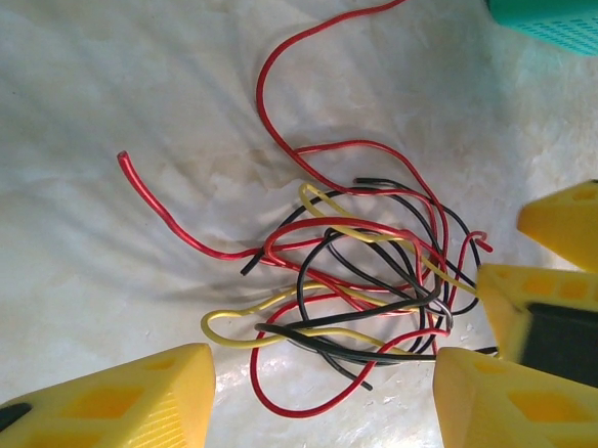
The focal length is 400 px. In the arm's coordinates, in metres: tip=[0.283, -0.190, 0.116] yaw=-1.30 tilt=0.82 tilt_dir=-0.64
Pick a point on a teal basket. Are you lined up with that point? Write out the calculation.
Teal basket: at (588, 11)
Where the gripper would land if lowered vertically: (167, 299)
Gap right in the picture ≈ 0.241 m
Gap up in the picture ≈ 0.175 m
Picture right, in the arm's axes = (cos(yaw), sin(yaw)) = (cos(-1.30), sin(-1.30)) = (0.267, -0.964)
Picture up, in the arm's axes = (-sin(yaw), cos(yaw)) = (0.964, 0.267)
Move = gap right · picture right + gap up · picture up = 0.241 · (0.267, -0.964) + 0.175 · (0.964, 0.267) = (0.233, -0.186) m
New position = tip + move = (0.283, -0.190) + (0.233, -0.186) = (0.516, -0.376) m
Distance to move = √(0.233² + (-0.186)²) = 0.298 m
Lined up (within 0.02 m)? 0.298 ≥ 0.02, so no
